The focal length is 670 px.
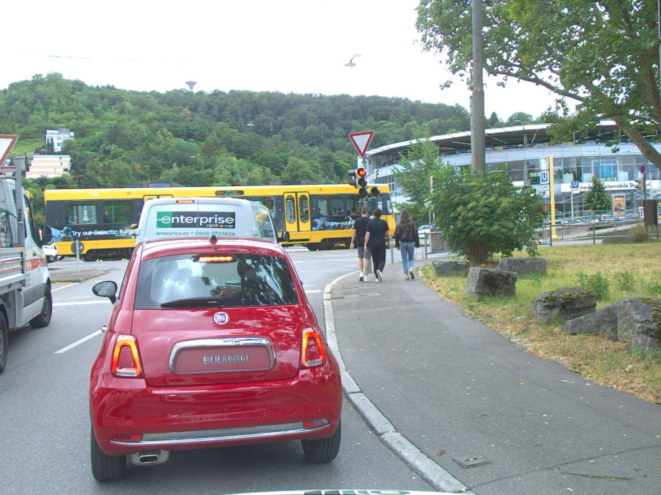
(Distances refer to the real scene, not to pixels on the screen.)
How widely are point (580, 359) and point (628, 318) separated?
0.79 meters

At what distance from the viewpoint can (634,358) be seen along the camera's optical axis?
653 cm

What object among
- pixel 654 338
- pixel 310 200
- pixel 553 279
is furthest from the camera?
pixel 310 200

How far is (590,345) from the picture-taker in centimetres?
758

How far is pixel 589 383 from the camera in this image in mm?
6172

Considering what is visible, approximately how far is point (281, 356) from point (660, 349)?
4.34 metres

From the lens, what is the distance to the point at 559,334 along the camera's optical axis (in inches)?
328

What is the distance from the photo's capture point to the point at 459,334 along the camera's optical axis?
8.81 meters

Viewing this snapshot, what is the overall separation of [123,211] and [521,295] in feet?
90.5

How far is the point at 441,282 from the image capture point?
14.7m

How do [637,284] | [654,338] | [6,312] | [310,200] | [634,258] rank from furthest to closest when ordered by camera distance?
[310,200], [634,258], [637,284], [6,312], [654,338]

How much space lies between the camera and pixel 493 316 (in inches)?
396

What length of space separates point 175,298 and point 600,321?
5.90 m

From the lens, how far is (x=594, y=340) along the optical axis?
25.4 ft

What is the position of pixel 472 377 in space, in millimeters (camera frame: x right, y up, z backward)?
(1391, -1217, -6566)

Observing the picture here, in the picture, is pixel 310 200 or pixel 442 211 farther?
pixel 310 200

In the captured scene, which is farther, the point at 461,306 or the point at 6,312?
the point at 461,306

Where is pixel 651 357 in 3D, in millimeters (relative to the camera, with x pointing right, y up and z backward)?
(3106, -1009, -6498)

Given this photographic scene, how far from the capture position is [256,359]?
411cm

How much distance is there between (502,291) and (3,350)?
7.52m

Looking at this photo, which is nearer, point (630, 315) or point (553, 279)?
point (630, 315)

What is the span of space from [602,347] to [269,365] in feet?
15.5

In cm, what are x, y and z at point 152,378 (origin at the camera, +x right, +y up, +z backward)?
(-104, -73, -389)
